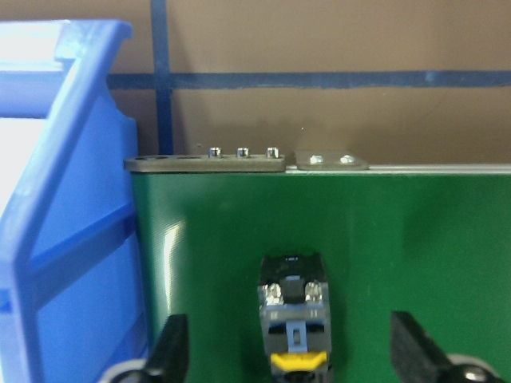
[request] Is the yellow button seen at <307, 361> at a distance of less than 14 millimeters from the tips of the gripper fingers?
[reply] No.
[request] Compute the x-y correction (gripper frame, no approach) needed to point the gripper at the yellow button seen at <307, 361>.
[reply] Right 12 millimeters, down 26 millimeters.
